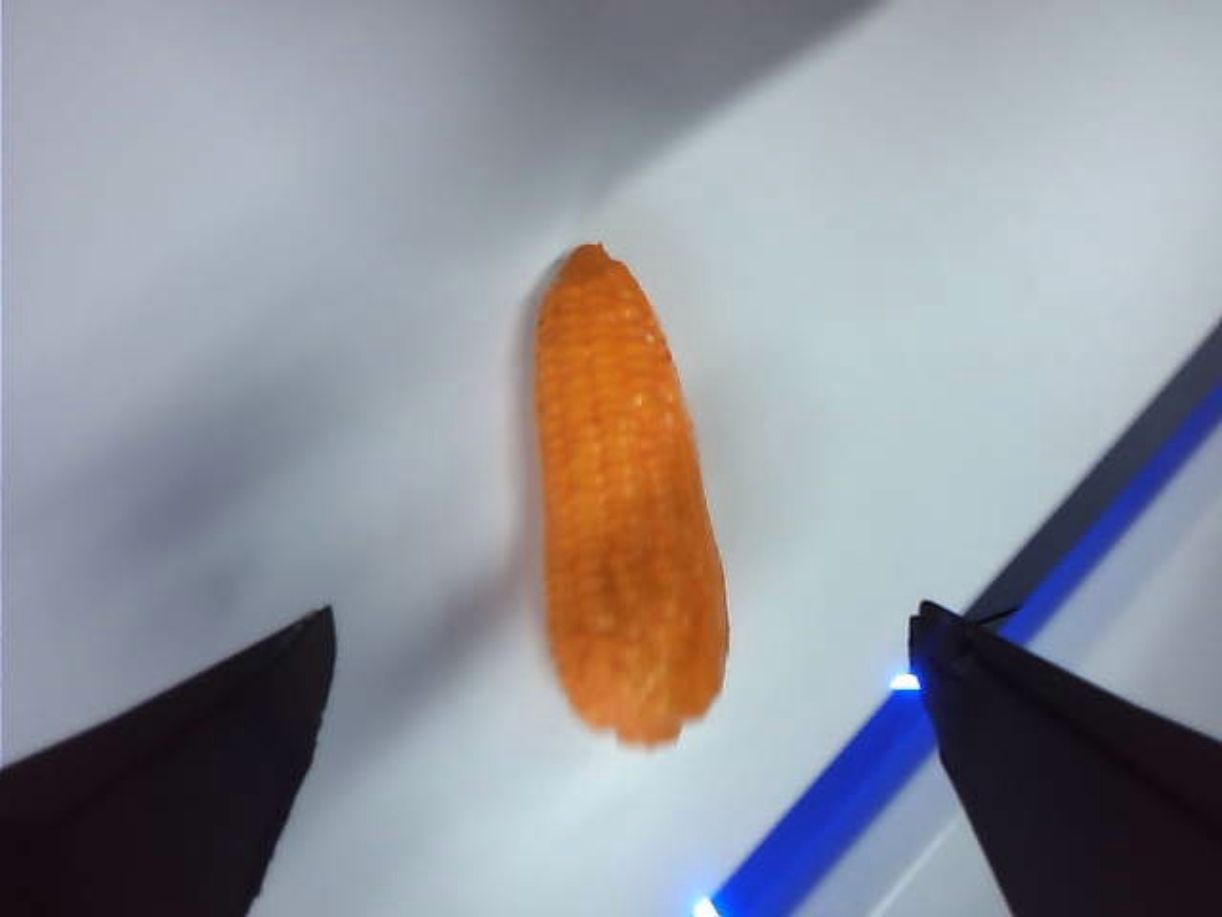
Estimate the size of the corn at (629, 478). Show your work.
Real size ≈ 12.8 cm
Edge pixels: (617, 262), (644, 743)
Size in pixels = sqrt((644 - 617)^2 + (743 - 262)^2) = 482 px
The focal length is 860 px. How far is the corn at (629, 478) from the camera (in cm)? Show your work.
Depth = focal length * real size / size in pixels = 860 * 12.8 / 482 = 22.8 cm
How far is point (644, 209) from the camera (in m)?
0.278
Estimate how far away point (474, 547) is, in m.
0.256
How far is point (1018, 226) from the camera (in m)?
0.306
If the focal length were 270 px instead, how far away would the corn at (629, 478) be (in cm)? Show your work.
Depth = focal length * real size / size in pixels = 270 * 12.8 / 482 = 7.2 cm
